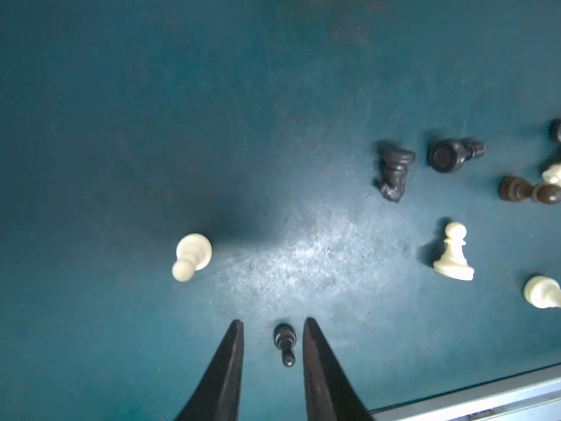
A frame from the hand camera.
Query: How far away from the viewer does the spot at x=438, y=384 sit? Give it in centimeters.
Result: 18.9 centimeters
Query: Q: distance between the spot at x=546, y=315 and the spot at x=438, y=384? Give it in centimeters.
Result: 9.4 centimeters
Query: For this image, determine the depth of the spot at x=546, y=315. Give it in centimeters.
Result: 18.6 centimeters
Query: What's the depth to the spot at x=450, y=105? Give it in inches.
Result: 5.9 inches
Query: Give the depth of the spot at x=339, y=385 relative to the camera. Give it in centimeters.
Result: 6.5 centimeters
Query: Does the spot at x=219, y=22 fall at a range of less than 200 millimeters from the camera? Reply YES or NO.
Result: YES
